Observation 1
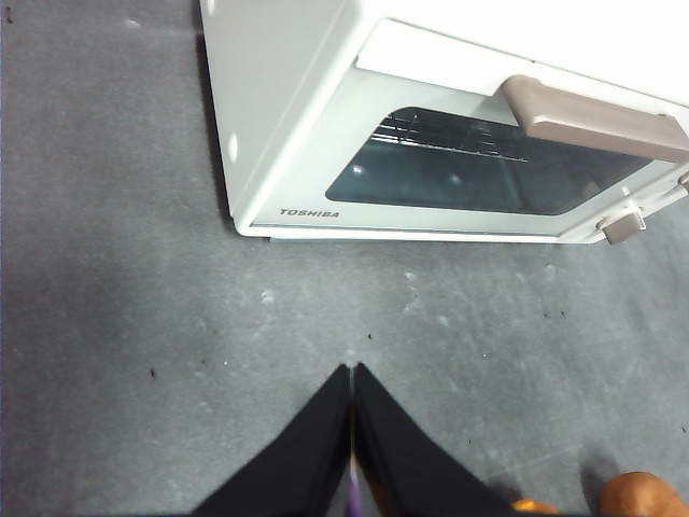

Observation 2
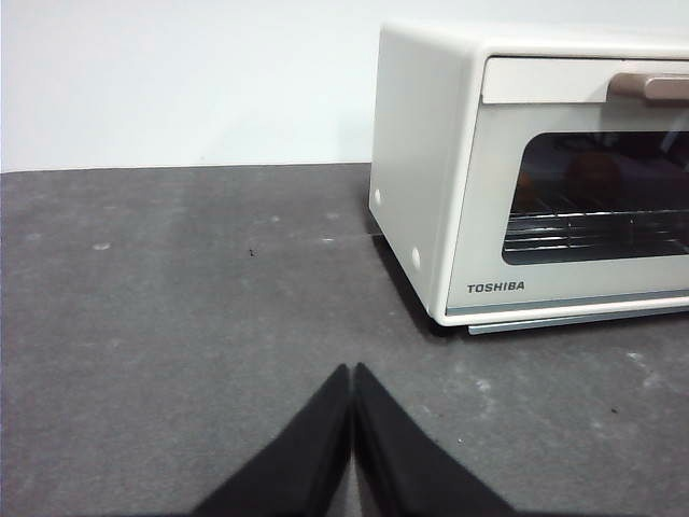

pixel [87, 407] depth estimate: 0.299 m
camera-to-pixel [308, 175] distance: 0.706 m
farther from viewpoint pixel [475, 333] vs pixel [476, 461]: Pixel [475, 333]
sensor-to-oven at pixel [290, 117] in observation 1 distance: 0.230 m
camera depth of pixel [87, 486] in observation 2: 0.252 m
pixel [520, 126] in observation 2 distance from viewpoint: 0.279 m
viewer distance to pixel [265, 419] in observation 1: 0.297 m
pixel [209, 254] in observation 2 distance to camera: 0.479 m
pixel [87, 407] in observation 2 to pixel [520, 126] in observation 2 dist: 0.306 m
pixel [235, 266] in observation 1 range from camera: 0.333 m
